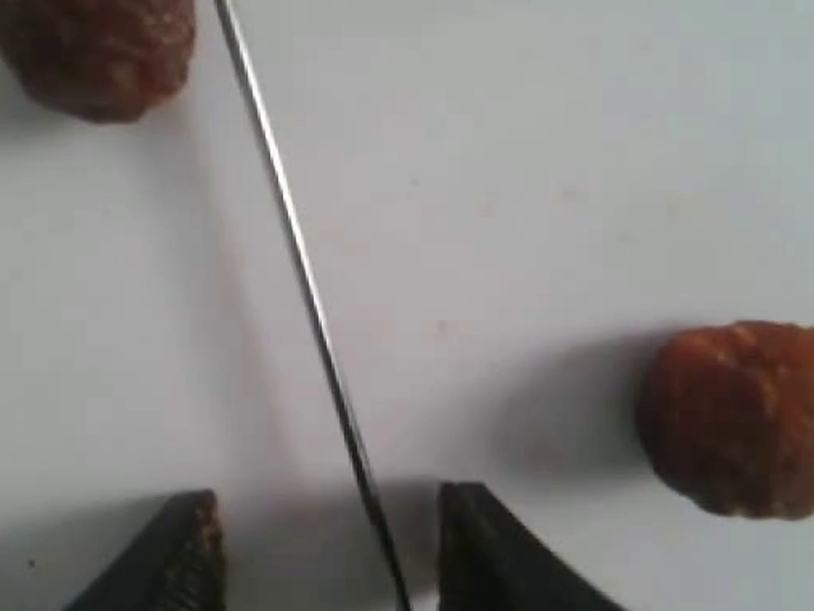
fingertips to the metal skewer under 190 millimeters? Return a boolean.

true

